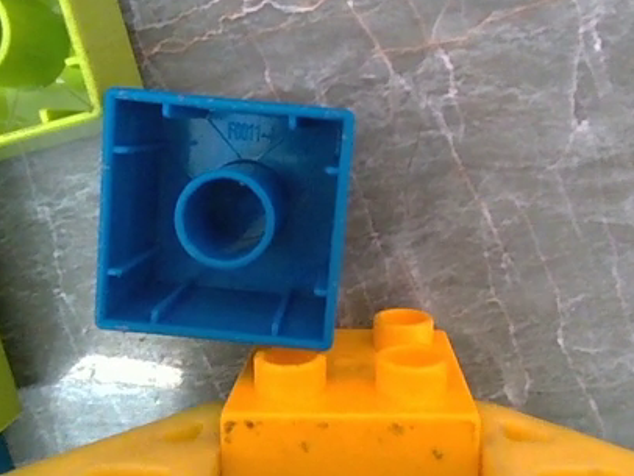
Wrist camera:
(1) If this photo were rotated 90 degrees counterclockwise, would the orange lego at [352, 440] be below or above the blue brick at [224, 200]?
Solution: above
(2) If the arm swaps the places of the blue brick at [224, 200] and the orange lego at [352, 440], which way does the blue brick at [224, 200] travel in the image, right or left?
Solution: right
